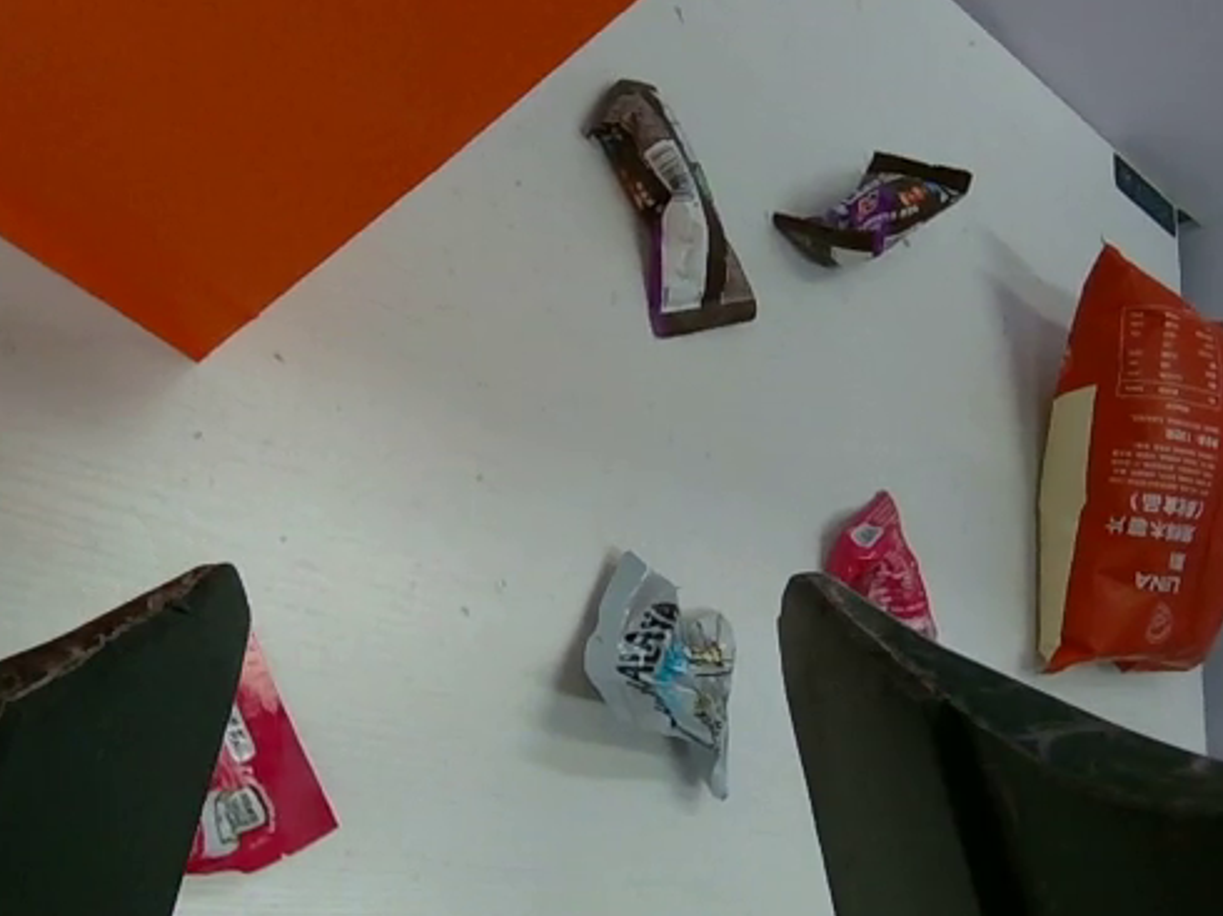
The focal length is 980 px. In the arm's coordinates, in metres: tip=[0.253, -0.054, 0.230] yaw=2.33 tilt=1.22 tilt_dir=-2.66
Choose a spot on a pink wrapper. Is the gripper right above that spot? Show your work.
Pink wrapper: at (250, 774)
Going straight down, the gripper lands at: (135, 659)
Error right in the picture ~ 0.039 m
Error up in the picture ~ -0.037 m
Picture right, in the arm's axes = (cos(yaw), sin(yaw)) = (cos(2.33), sin(2.33)) = (-0.688, 0.725)
Picture up, in the arm's axes = (-sin(yaw), cos(yaw)) = (-0.725, -0.688)
Move = error right * picture right + error up * picture up = 0.039 * (-0.688, 0.725) + (-0.037) * (-0.725, -0.688) = (0.000, 0.054) m
Target = tip + move = (0.253, -0.054) + (0.000, 0.054) = (0.253, 0.000) m
Distance to move = sqrt(0.000**2 + 0.054**2) = 0.054 m
Lined up (within 0.02 m)? 0.054 >= 0.02, so no
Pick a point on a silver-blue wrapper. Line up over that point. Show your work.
Silver-blue wrapper: at (662, 660)
Going straight down, the gripper lands at: (135, 659)
Error right in the picture ~ 0.216 m
Error up in the picture ~ 0.008 m
Picture right, in the arm's axes = (cos(yaw), sin(yaw)) = (cos(2.33), sin(2.33)) = (-0.688, 0.725)
Picture up, in the arm's axes = (-sin(yaw), cos(yaw)) = (-0.725, -0.688)
Move = error right * picture right + error up * picture up = 0.216 * (-0.688, 0.725) + 0.008 * (-0.725, -0.688) = (-0.154, 0.151) m
Target = tip + move = (0.253, -0.054) + (-0.154, 0.151) = (0.099, 0.097) m
Distance to move = sqrt((-0.154)**2 + 0.151**2) = 0.216 m
Lined up to begin with (within 0.02 m)? 0.216 >= 0.02, so no
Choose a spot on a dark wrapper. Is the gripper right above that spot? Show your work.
Dark wrapper: at (667, 210)
Going straight down, the gripper lands at: (135, 659)
Error right in the picture ~ 0.209 m
Error up in the picture ~ 0.216 m
Picture right, in the arm's axes = (cos(yaw), sin(yaw)) = (cos(2.33), sin(2.33)) = (-0.688, 0.725)
Picture up, in the arm's axes = (-sin(yaw), cos(yaw)) = (-0.725, -0.688)
Move = error right * picture right + error up * picture up = 0.209 * (-0.688, 0.725) + 0.216 * (-0.725, -0.688) = (-0.300, 0.003) m
Target = tip + move = (0.253, -0.054) + (-0.300, 0.003) = (-0.047, -0.051) m
Distance to move = sqrt((-0.300)**2 + 0.003**2) = 0.300 m
Lined up (within 0.02 m)? 0.300 >= 0.02, so no
